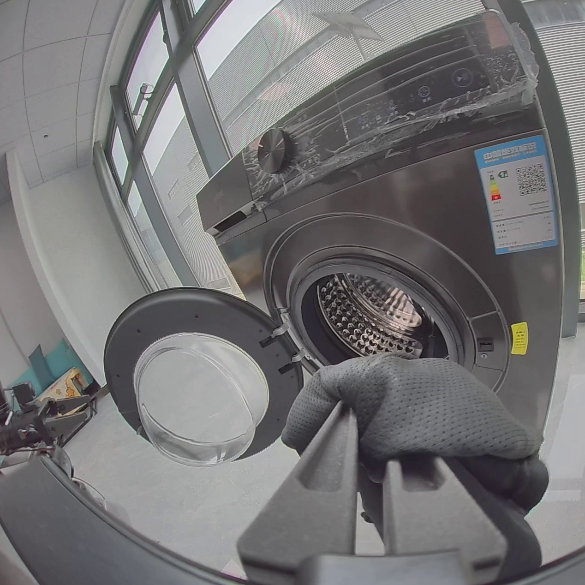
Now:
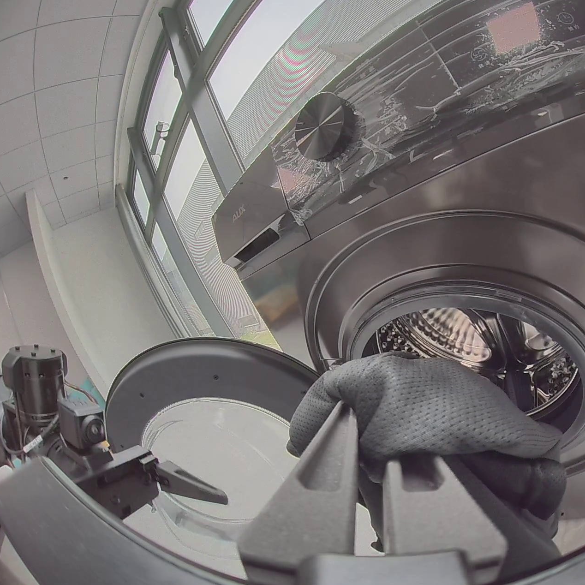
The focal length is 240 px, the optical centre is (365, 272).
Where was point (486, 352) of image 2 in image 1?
[414, 319]
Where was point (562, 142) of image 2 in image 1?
[415, 178]
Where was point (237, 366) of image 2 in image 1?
[212, 309]
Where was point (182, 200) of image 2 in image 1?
[159, 158]
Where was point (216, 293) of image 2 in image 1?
[190, 252]
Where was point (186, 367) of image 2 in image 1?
[175, 309]
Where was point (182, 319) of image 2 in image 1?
[154, 276]
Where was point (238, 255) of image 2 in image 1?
[217, 226]
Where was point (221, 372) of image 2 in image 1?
[201, 313]
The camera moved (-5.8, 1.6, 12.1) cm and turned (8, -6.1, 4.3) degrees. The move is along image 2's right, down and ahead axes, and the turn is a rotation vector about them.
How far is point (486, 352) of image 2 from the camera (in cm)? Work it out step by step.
In image 1: (414, 319)
Lens distortion: too large to triangulate
Depth by eye ≈ 54.5 cm
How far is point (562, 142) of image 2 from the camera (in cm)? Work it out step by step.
In image 1: (415, 178)
Lens distortion: too large to triangulate
Depth by eye ≈ 11.6 cm
